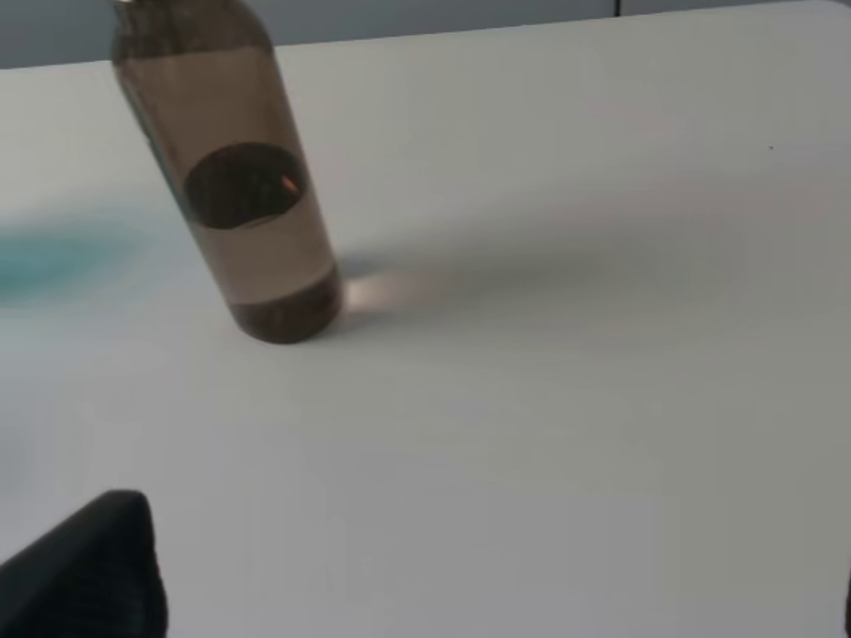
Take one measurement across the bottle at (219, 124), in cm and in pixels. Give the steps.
Physical size ≈ 5.7 cm
Edge pixels: (156, 155), (284, 94)
Size in pixels = √((284 - 156)² + (155 - 94)²) = 142 px
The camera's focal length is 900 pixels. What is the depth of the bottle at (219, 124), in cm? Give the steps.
Depth = focal length × physical size / size in pixels = 900 × 5.7 / 142 = 36.1 cm
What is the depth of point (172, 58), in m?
0.336
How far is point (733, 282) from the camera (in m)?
0.470
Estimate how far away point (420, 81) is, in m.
0.604
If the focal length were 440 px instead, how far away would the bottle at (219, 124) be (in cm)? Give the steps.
Depth = focal length × physical size / size in pixels = 440 × 5.7 / 142 = 17.7 cm
